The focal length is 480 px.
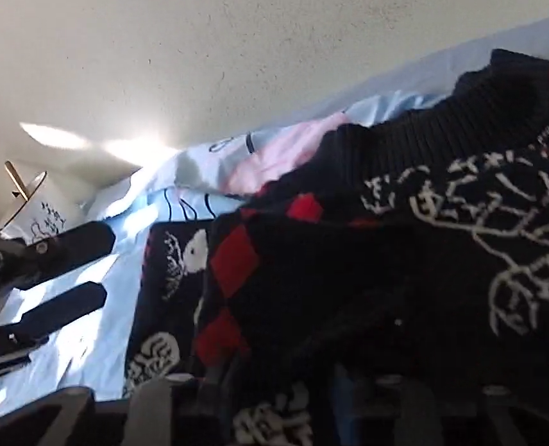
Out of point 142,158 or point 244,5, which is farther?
point 142,158

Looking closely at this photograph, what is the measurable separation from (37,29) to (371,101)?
29.2cm

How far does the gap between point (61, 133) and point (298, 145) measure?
0.824 feet

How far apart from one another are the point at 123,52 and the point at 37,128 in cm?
15.7

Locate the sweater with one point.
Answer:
(517, 244)

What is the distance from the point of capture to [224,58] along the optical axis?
13.63 inches

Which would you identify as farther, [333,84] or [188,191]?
[188,191]

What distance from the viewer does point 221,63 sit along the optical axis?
349 mm

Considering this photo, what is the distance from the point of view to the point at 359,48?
1.029 ft

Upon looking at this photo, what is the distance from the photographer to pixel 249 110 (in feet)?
1.240

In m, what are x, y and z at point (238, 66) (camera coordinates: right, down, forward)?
(-0.028, -0.120, 0.349)

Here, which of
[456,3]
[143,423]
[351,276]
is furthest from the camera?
[456,3]

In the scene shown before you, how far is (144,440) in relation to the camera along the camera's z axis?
0.226 feet

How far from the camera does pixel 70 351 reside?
0.375m

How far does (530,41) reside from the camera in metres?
0.269

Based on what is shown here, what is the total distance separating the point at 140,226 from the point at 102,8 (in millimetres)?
211

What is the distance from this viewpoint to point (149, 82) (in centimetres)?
37.8

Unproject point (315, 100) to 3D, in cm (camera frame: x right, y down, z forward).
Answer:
(3.1, -9.4, 35.5)
